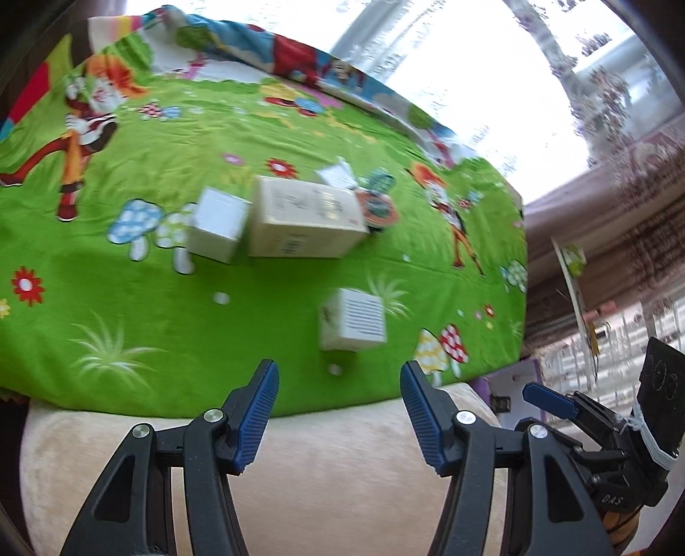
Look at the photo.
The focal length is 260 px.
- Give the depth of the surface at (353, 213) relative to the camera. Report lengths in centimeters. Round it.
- 23 cm or so.
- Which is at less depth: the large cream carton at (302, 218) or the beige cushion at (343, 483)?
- The beige cushion is closer to the camera.
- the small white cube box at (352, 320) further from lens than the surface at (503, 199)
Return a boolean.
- False
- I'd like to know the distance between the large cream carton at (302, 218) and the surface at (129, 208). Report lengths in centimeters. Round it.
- I get 16 cm.
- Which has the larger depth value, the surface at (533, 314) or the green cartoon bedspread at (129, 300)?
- The surface at (533, 314) is further away.
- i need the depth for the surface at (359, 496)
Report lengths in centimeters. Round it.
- Depth: 12 cm.
